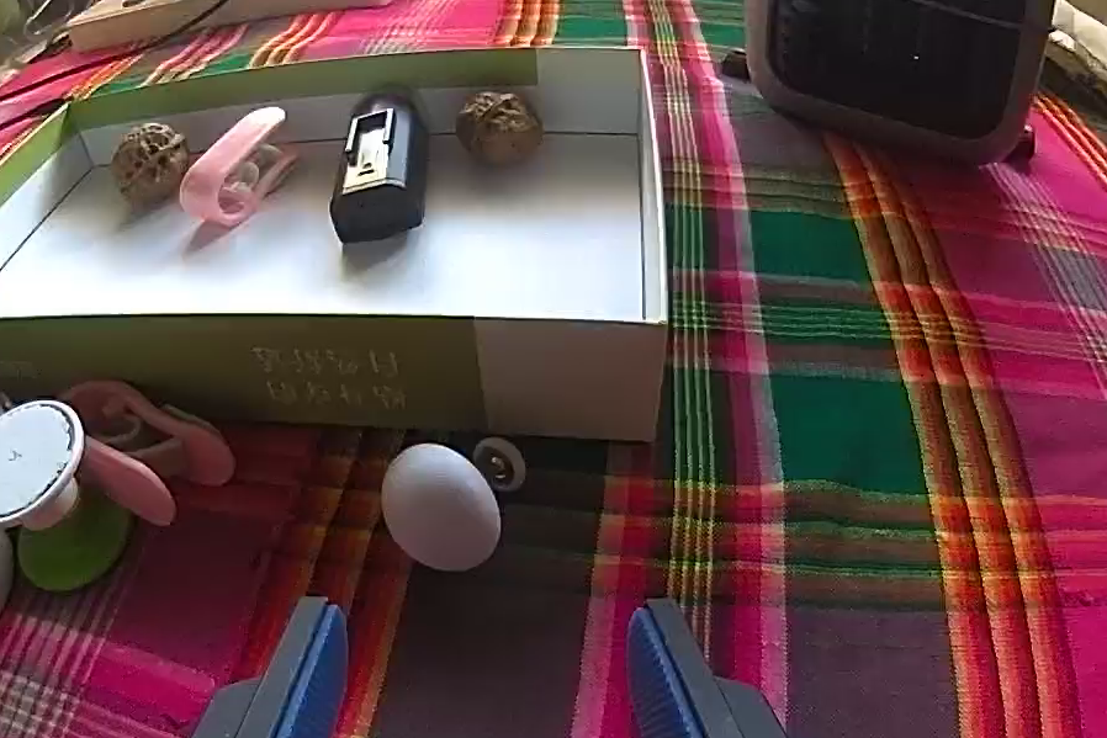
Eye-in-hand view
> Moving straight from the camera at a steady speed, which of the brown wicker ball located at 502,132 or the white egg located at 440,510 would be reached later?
the brown wicker ball
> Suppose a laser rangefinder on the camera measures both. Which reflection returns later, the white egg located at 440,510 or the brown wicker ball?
the brown wicker ball
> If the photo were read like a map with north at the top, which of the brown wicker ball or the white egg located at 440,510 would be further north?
the brown wicker ball
